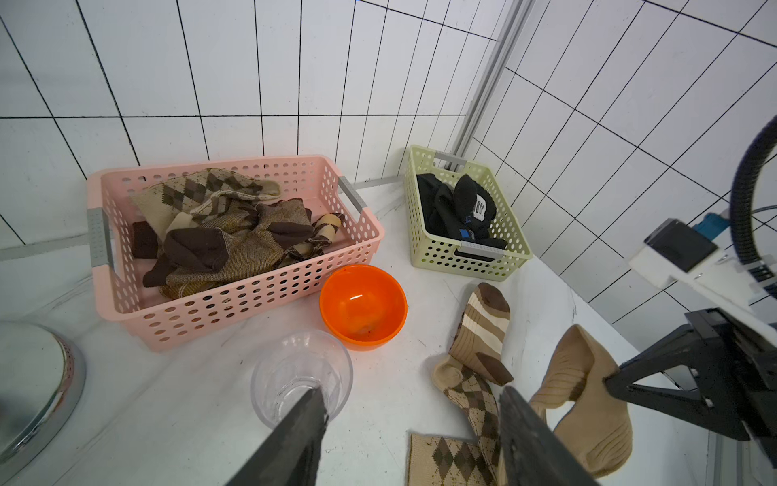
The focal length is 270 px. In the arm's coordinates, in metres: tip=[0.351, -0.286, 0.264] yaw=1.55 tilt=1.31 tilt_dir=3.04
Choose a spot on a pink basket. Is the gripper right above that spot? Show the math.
Pink basket: at (235, 303)
Spot straight below the gripper: below the image
Error right in the image ≈ -0.132 m
Error up in the image ≈ 0.146 m
Image right, in the arm's axes = (cos(yaw), sin(yaw)) = (cos(1.55), sin(1.55)) = (0.021, 1.000)
Image up, in the arm's axes = (-sin(yaw), cos(yaw)) = (-1.000, 0.021)
Move = error right · image right + error up · image up = -0.132 · (0.021, 1.000) + 0.146 · (-1.000, 0.021) = (-0.149, -0.129) m
Goal = tip + move = (0.351, -0.286) + (-0.149, -0.129) = (0.202, -0.415) m
Distance to move = √((-0.149)² + (-0.129)²) = 0.197 m
Lined up (within 0.02 m)? 0.197 ≥ 0.02, so no
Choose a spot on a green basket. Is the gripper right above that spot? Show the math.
Green basket: at (466, 261)
Spot straight below the gripper: below the image
Error right in the image ≈ 0.183 m
Error up in the image ≈ 0.300 m
Image right, in the arm's axes = (cos(yaw), sin(yaw)) = (cos(1.55), sin(1.55)) = (0.021, 1.000)
Image up, in the arm's axes = (-sin(yaw), cos(yaw)) = (-1.000, 0.021)
Move = error right · image right + error up · image up = 0.183 · (0.021, 1.000) + 0.300 · (-1.000, 0.021) = (-0.296, 0.189) m
Goal = tip + move = (0.351, -0.286) + (-0.296, 0.189) = (0.055, -0.097) m
Distance to move = √((-0.296)² + 0.189²) = 0.351 m
Lined up (within 0.02 m)? 0.351 ≥ 0.02, so no
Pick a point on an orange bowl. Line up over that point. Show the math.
Orange bowl: at (363, 307)
Spot straight below the gripper: below the image
Error right in the image ≈ 0.015 m
Error up in the image ≈ 0.189 m
Image right, in the arm's axes = (cos(yaw), sin(yaw)) = (cos(1.55), sin(1.55)) = (0.021, 1.000)
Image up, in the arm's axes = (-sin(yaw), cos(yaw)) = (-1.000, 0.021)
Move = error right · image right + error up · image up = 0.015 · (0.021, 1.000) + 0.189 · (-1.000, 0.021) = (-0.189, 0.019) m
Goal = tip + move = (0.351, -0.286) + (-0.189, 0.019) = (0.162, -0.267) m
Distance to move = √((-0.189)² + 0.019²) = 0.190 m
Lined up already (within 0.02 m)? 0.190 ≥ 0.02, so no
